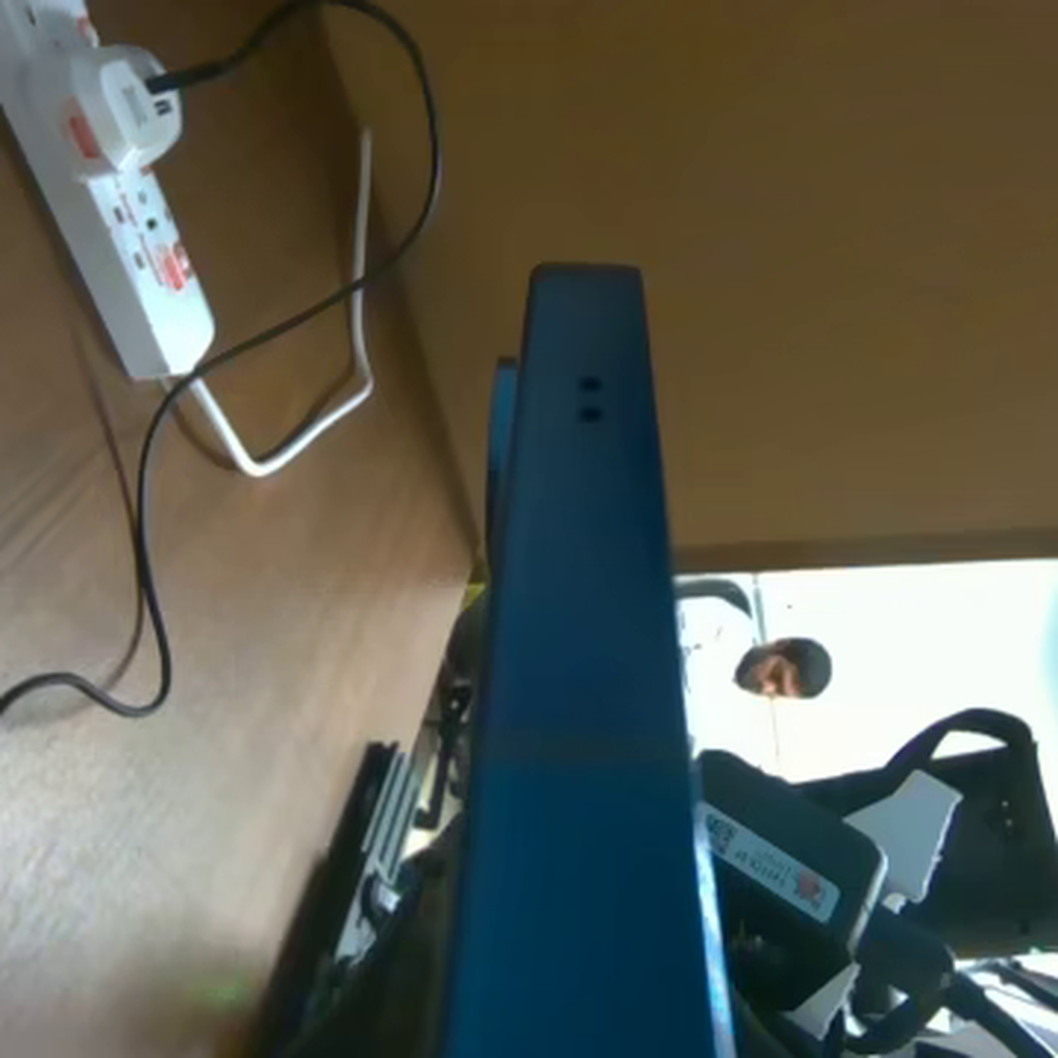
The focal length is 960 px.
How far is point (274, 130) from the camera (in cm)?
67.4
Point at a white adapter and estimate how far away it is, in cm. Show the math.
Position in the image: (98, 127)
Endpoints: (45, 199), (177, 136)
Size in pixels = √((177 − 45)² + (199 − 136)²) = 146 px
Real size ≈ 6.8 cm
Depth = focal length × real size ÷ size in pixels = 960 × 6.8 ÷ 146 = 44.7 cm
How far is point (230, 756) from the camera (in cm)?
54.7
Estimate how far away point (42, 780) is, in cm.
40.8
